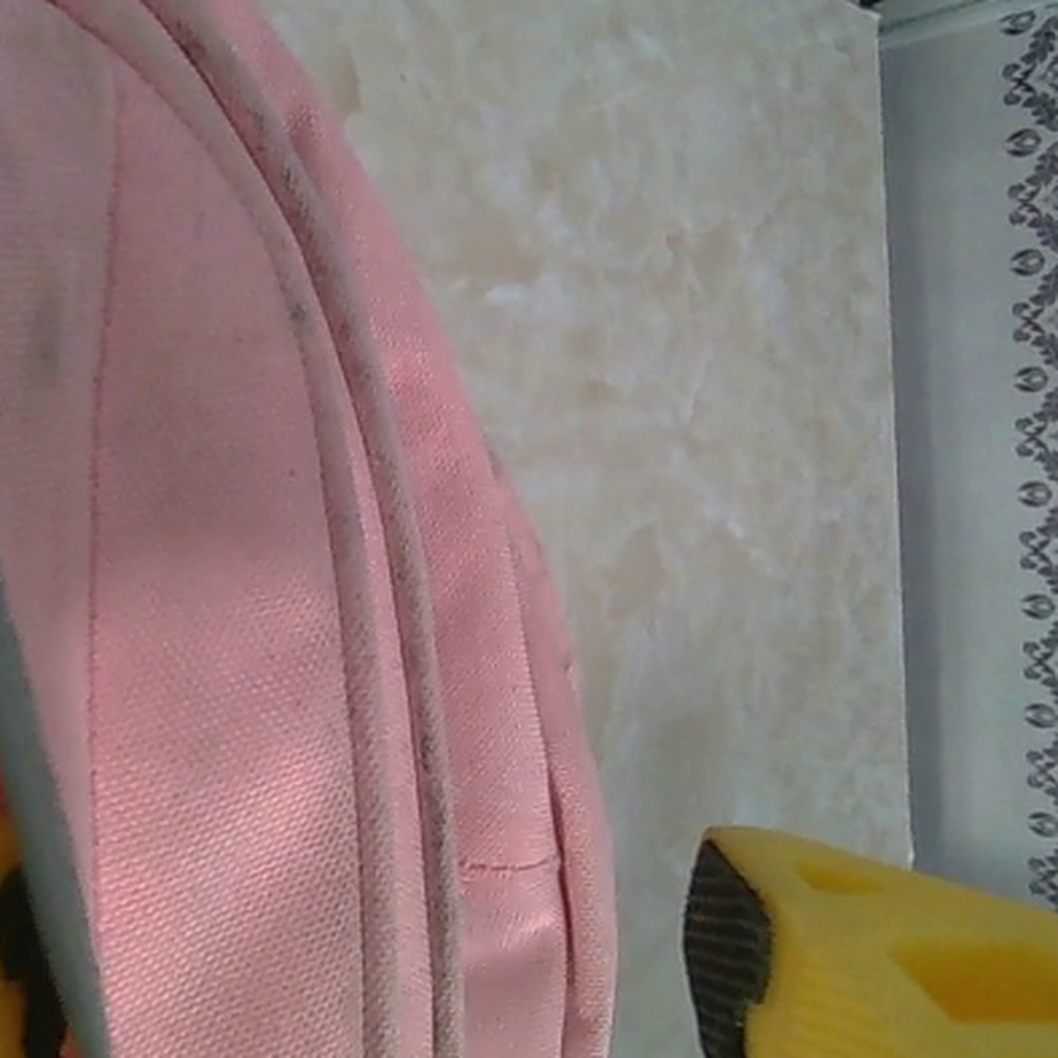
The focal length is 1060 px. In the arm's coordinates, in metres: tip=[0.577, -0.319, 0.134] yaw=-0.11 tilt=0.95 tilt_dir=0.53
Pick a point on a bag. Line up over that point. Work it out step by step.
Bag: pixel (232, 645)
Spot straight below the gripper: (244, 837)
Gap right in the picture ≈ 0.000 m
Gap up in the picture ≈ 0.019 m
Picture right, in the arm's axes = (cos(yaw), sin(yaw)) = (cos(-0.11), sin(-0.11)) = (0.994, -0.110)
Picture up, in the arm's axes = (-sin(yaw), cos(yaw)) = (0.110, 0.994)
Move = gap right × picture right + gap up × picture up = 0.000 × (0.994, -0.110) + 0.019 × (0.110, 0.994) = (0.002, 0.019) m
Target = tip + move = (0.577, -0.319) + (0.002, 0.019) = (0.579, -0.300) m
Length of the move = √(0.002² + 0.019²) = 0.019 m
Lined up before moving (within 0.02 m)? 0.019 < 0.02, so yes
